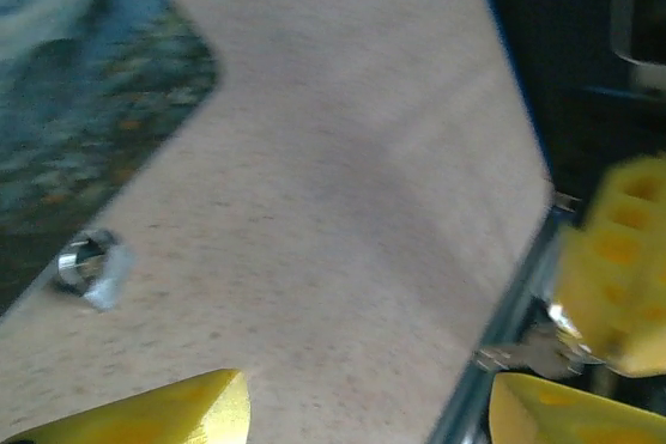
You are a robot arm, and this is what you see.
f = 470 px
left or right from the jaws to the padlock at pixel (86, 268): Left.
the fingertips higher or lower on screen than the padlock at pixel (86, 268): Lower.
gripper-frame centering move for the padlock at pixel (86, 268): 11 cm left, then 3 cm down.
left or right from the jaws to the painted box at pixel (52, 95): Left.
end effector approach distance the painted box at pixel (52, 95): 8 cm.
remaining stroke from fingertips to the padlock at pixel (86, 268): 9 cm.
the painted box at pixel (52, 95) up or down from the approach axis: Up.
